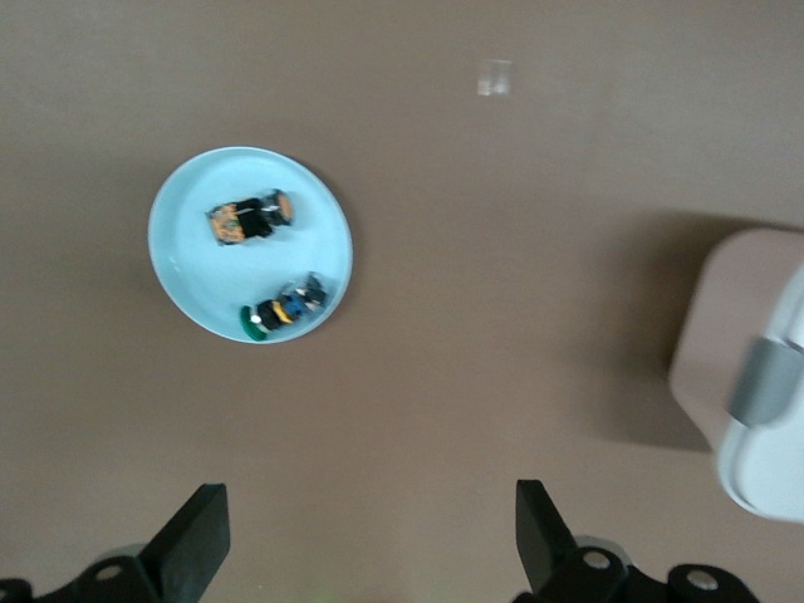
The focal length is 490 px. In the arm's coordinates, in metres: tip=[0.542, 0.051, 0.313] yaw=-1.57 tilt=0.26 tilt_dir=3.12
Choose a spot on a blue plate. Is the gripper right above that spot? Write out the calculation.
Blue plate: pixel (210, 279)
Going straight down, the gripper lands at: (396, 256)
Offset right in the image: about -0.182 m
Offset up in the image: about -0.019 m
Image right, in the arm's axes = (cos(yaw), sin(yaw)) = (cos(-1.57), sin(-1.57)) = (0.001, -1.000)
Image up, in the arm's axes = (-sin(yaw), cos(yaw)) = (1.000, 0.001)
Move = offset right * image right + offset up * image up = -0.182 * (0.001, -1.000) + (-0.019) * (1.000, 0.001) = (-0.019, 0.182) m
Target = tip + move = (0.542, 0.051) + (-0.019, 0.182) = (0.523, 0.233) m
Distance to move = sqrt((-0.019)^2 + 0.182^2) = 0.183 m
Lined up (within 0.02 m)? 0.183 >= 0.02, so no
